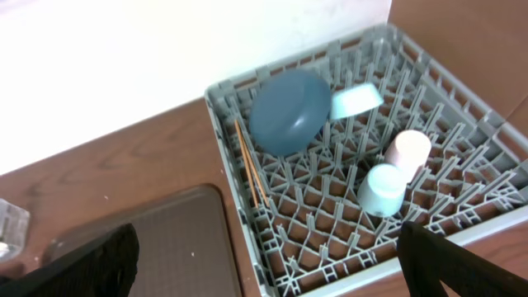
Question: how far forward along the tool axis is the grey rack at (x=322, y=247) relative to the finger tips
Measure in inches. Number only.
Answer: 11

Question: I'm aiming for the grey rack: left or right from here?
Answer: right

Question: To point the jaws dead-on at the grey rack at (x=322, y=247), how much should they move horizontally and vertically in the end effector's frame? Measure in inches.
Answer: right 4, down 11

